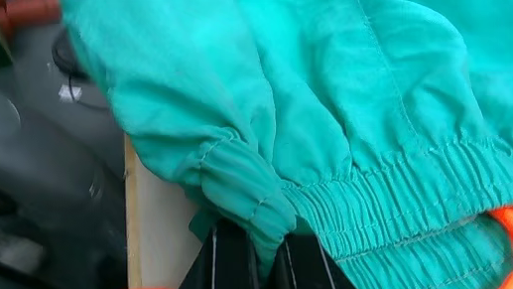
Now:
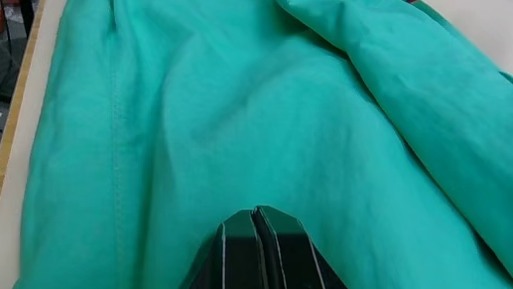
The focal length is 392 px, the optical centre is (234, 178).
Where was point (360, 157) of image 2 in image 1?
hidden
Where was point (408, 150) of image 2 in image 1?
hidden
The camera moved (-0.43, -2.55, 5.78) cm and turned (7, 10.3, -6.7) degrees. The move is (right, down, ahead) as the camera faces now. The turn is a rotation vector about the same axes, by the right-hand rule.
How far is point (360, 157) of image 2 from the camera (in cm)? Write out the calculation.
In image 1: hidden, so can't triangulate
Depth by eye ≈ 11.0 cm
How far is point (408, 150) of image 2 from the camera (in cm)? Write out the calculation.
In image 1: hidden, so can't triangulate
Depth by eye ≈ 12.4 cm
